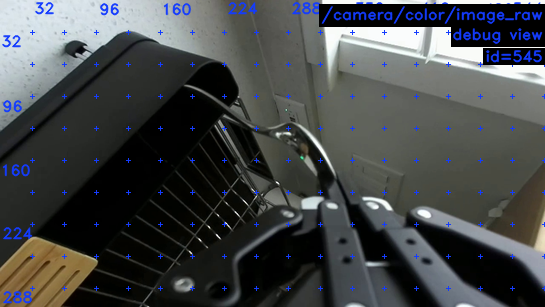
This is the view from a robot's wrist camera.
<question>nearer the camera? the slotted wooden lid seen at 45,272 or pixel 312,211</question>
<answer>Pixel 312,211</answer>
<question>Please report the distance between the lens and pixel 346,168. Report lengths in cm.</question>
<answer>About 79.2 centimeters</answer>
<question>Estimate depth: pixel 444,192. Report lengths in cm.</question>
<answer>About 65.0 centimeters</answer>
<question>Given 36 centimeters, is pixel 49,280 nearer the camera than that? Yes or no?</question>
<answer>Yes</answer>
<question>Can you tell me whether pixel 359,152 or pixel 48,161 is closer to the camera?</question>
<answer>Pixel 48,161</answer>
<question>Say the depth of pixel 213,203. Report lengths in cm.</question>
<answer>About 52.8 centimeters</answer>
